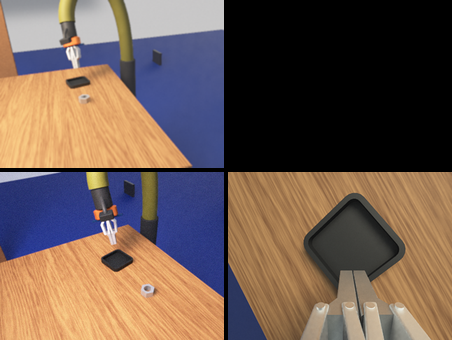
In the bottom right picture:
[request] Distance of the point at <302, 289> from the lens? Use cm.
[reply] 20.7 centimetres.
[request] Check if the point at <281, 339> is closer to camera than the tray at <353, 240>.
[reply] No.
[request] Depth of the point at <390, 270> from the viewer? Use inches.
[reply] 7.0 inches.
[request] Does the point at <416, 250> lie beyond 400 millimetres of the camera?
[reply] No.
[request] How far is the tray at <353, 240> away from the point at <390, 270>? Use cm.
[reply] 5.9 centimetres.
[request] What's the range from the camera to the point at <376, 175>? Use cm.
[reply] 17.0 centimetres.
